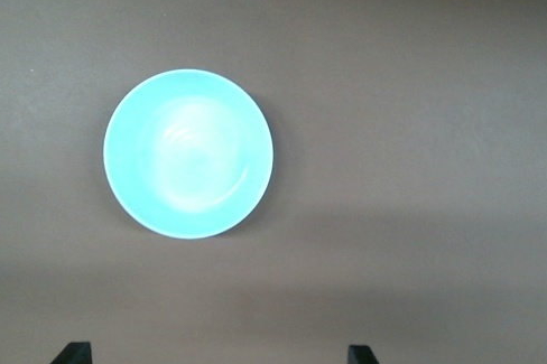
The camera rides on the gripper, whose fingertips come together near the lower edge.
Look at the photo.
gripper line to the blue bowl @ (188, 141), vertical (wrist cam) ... up: 3 inches
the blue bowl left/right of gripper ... left
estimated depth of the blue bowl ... 13 inches
